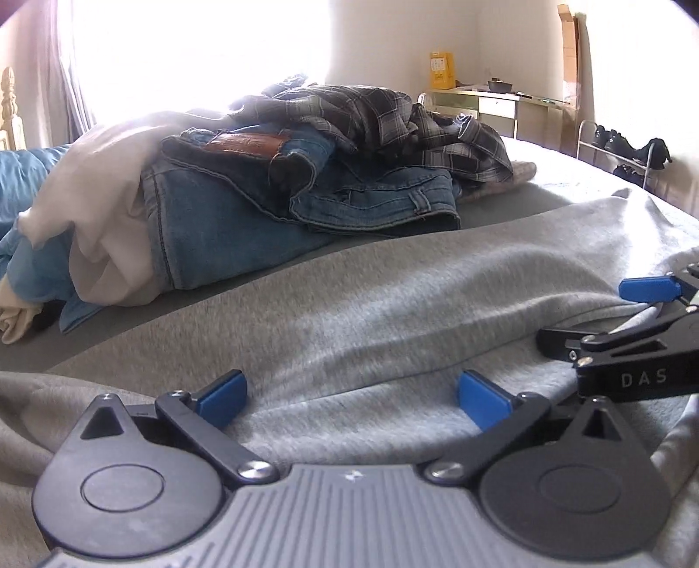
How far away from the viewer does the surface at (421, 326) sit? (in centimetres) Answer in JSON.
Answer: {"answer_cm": 15.6}
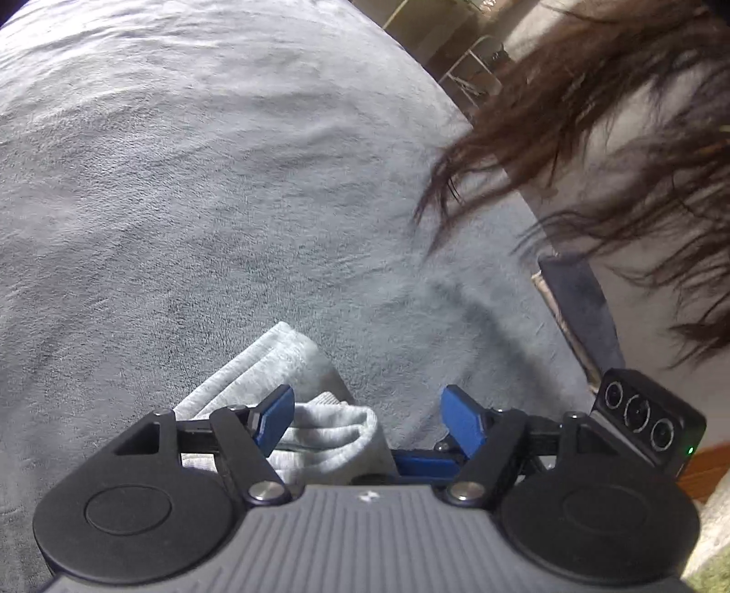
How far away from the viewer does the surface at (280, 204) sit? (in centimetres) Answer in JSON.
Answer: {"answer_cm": 31.9}
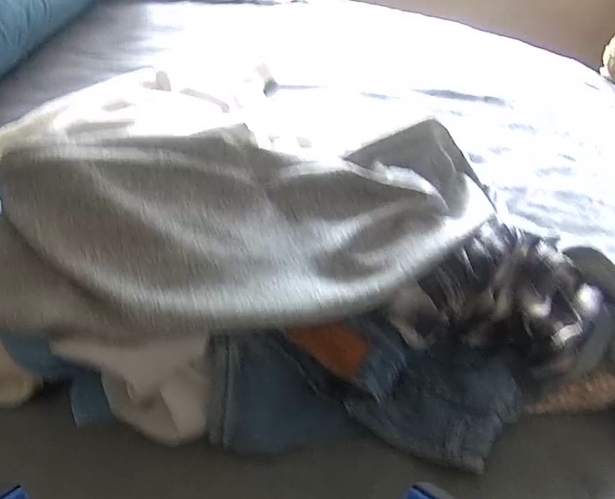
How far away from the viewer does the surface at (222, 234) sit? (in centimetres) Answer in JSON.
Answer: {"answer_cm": 48.5}
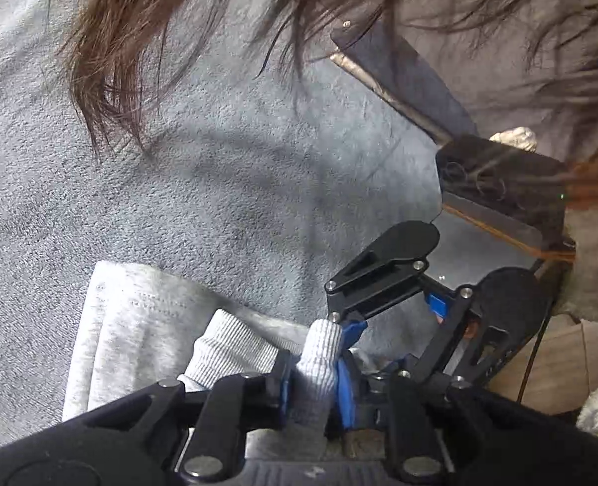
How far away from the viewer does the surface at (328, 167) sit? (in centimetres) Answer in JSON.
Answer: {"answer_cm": 35.8}
